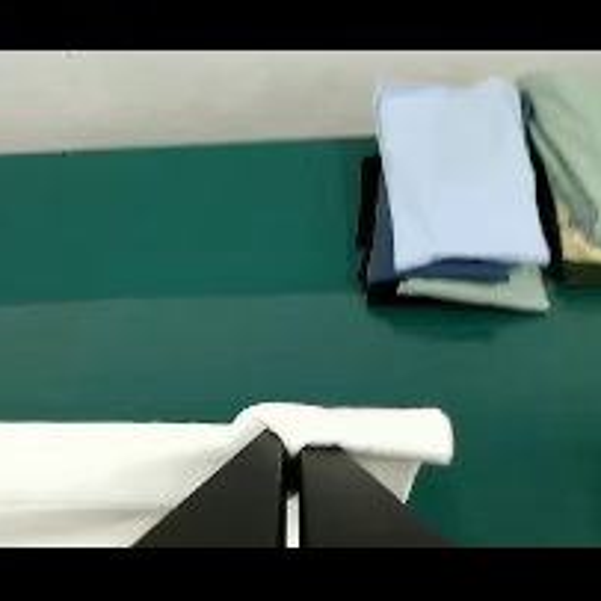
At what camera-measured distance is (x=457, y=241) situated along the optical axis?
0.542 m

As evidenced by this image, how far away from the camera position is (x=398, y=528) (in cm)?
10.7

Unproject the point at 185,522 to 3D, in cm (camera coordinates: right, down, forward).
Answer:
(-1.9, 3.6, 10.8)

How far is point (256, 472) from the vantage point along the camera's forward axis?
0.428 ft

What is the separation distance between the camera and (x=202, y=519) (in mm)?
109

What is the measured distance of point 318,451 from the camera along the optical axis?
142 mm

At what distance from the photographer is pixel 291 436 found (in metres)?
0.150

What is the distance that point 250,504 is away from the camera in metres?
0.116

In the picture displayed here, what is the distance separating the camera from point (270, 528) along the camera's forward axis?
4.20 inches

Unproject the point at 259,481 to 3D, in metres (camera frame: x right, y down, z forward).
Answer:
(-0.008, 0.034, 0.126)

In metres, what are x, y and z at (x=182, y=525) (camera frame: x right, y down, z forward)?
(-0.019, 0.037, 0.107)

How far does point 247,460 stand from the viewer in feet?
0.449
